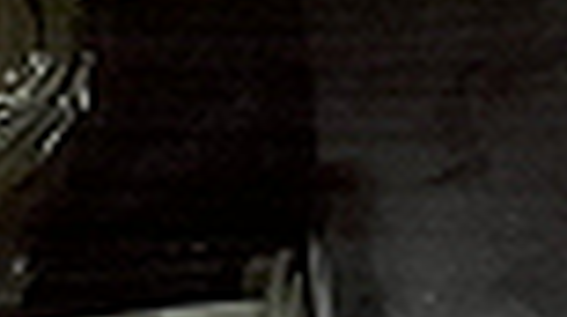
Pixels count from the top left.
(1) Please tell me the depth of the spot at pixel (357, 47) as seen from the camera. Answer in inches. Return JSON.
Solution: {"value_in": 15.9}
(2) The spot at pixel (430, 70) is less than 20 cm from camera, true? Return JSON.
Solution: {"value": false}
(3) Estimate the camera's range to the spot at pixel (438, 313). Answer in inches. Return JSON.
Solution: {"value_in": 14.4}
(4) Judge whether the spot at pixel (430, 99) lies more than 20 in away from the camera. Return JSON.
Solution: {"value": false}
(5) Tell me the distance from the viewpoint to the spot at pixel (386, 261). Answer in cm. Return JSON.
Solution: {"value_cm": 37.6}
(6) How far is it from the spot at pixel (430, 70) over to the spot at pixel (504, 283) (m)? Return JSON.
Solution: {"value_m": 0.125}
